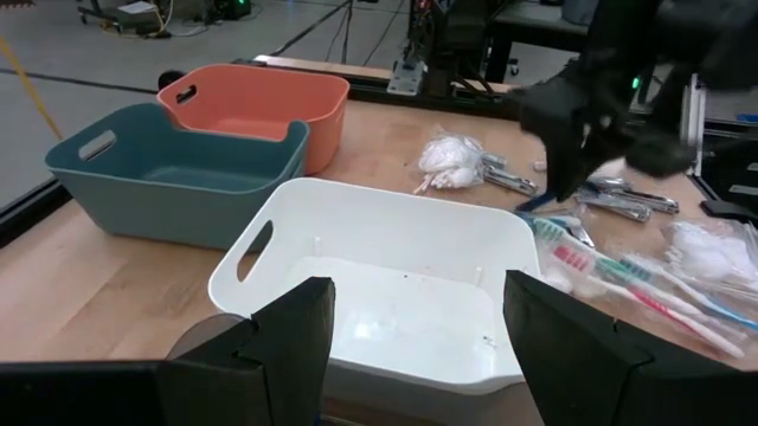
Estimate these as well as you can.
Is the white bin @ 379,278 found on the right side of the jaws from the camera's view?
no
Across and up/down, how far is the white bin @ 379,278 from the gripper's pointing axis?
Left 0.5 in and down 4.3 in.
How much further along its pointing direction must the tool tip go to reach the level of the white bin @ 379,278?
Approximately 7.9 in.
